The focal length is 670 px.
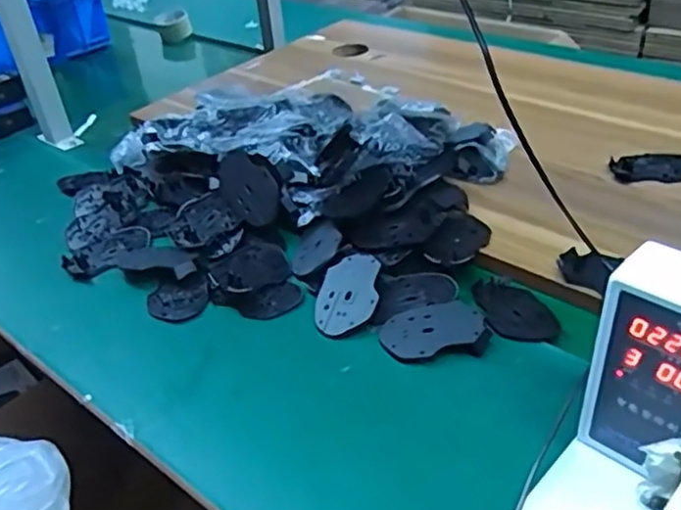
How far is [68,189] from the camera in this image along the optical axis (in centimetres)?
108.2

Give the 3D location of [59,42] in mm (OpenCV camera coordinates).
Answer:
(-679, -511, 1669)

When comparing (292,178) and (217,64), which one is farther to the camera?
(217,64)

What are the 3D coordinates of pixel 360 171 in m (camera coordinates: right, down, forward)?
(0.029, -0.116, 0.955)

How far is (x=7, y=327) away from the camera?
2.680 ft

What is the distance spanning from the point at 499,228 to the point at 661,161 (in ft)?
0.92

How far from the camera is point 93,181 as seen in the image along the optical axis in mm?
1066

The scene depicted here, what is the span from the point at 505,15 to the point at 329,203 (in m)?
1.47

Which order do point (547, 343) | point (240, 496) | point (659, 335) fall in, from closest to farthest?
point (659, 335)
point (240, 496)
point (547, 343)

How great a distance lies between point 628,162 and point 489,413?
0.49 meters

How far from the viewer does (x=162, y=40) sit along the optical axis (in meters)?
1.80

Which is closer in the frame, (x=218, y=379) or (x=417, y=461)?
(x=417, y=461)

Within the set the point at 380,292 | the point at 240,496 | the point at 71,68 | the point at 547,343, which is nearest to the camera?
the point at 240,496

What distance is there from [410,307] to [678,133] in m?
0.58

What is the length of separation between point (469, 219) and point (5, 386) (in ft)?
3.27

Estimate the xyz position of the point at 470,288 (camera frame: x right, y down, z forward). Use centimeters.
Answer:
(15.4, 4.0, 78.5)

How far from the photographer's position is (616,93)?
45.99 inches

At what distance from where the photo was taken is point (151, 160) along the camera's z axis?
1.06 m

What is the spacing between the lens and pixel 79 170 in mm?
1137

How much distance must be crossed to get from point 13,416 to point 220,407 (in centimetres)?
72.5

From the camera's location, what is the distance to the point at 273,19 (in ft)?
5.22

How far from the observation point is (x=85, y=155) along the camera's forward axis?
1185 mm
